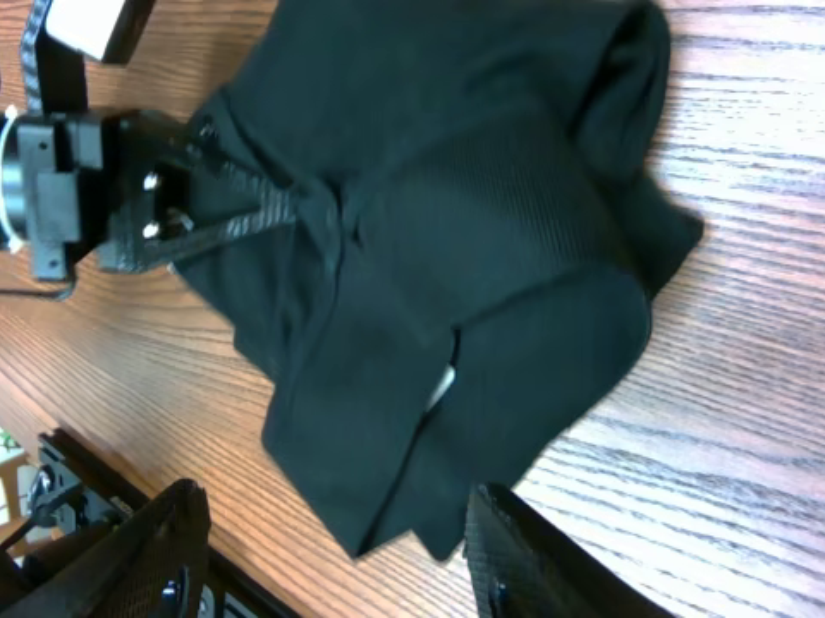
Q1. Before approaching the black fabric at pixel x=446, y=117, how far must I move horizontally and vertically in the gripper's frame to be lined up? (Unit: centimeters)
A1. Right: 4.0 centimeters; up: 4.9 centimeters.

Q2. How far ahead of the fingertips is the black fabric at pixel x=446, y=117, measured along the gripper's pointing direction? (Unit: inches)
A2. Approx. 5.7 inches.

